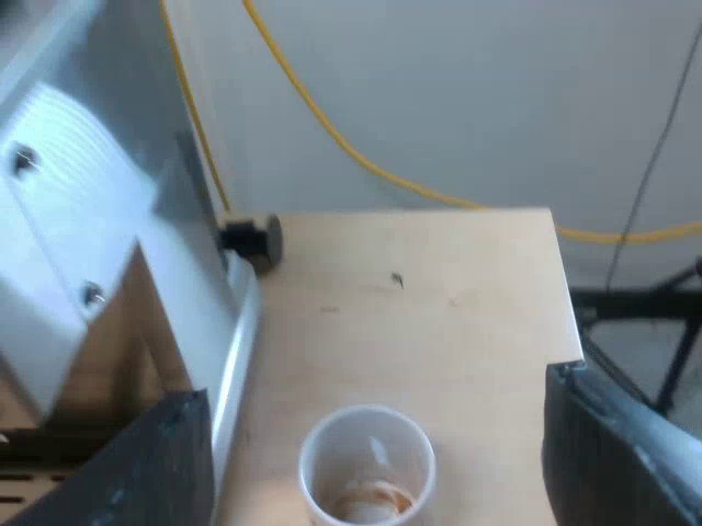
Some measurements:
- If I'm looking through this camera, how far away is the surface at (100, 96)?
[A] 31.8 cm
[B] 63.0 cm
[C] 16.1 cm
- A
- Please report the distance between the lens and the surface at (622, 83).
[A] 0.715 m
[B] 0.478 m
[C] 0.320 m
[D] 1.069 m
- D
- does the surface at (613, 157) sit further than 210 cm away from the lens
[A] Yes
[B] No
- B
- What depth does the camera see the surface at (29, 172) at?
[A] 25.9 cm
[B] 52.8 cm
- A
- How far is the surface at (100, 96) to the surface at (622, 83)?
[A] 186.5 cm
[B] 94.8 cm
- B
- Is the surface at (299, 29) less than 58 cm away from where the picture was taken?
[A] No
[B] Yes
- A
